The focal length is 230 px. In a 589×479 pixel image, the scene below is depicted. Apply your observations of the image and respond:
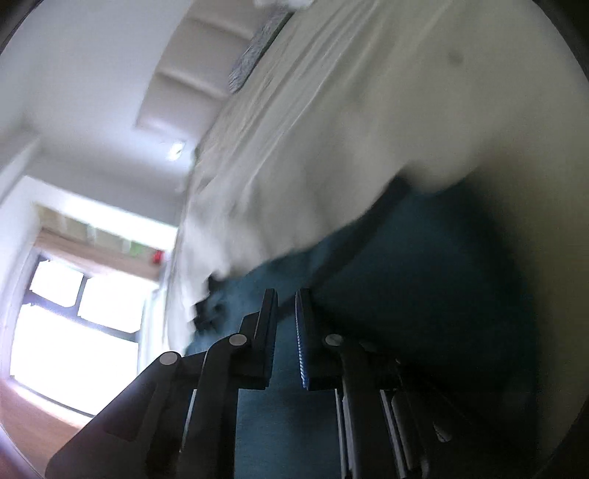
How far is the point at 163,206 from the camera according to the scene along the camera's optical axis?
233.2cm

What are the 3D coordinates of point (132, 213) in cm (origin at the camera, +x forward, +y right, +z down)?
(205.9, -170.7, -30.8)

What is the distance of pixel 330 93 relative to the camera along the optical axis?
0.726ft

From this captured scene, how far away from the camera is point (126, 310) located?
232.7cm

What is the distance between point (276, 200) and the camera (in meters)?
0.259

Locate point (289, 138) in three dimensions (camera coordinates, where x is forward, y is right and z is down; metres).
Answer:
(0.276, 0.000, -0.133)

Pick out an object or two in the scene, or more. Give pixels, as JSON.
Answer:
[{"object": "teal garment", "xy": [405, 295]}, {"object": "window", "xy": [74, 324]}]

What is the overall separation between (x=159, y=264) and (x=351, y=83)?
298.7cm

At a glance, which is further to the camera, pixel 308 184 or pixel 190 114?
pixel 190 114

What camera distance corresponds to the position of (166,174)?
2244 millimetres

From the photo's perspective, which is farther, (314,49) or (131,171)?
(131,171)

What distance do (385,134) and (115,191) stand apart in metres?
2.833

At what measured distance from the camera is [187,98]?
1.407m

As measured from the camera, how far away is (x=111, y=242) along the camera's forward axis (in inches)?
92.57

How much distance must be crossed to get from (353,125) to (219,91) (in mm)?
1574

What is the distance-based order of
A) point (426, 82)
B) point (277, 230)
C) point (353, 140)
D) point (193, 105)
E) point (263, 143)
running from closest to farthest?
point (426, 82) → point (353, 140) → point (277, 230) → point (263, 143) → point (193, 105)

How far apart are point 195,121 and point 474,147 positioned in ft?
6.422

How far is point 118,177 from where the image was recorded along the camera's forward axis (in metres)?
2.096
